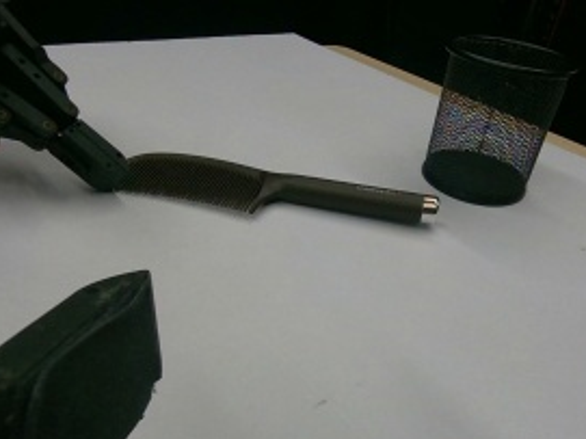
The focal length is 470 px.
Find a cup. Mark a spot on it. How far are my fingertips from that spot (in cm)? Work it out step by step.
Where the fingertips would meet: pixel (380, 286), depth ≈ 11.2 cm
Cup: pixel (504, 85), depth ≈ 29.5 cm
Ahead = object depth - fingertip depth = 29.5 - 11.2 = 18.3 cm
Right of the fingertips ≈ 9.3 cm
Down from the fingertips ≈ -11.6 cm
Total distance = √(ahead² + right² + down²) = √(18.3² + 9.3² + (-11.6)²) = 23.6 cm
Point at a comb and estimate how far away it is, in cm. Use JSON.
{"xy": [217, 182], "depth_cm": 30.6}
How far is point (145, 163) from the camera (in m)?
0.315
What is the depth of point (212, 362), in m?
0.202
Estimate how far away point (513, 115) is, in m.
0.305
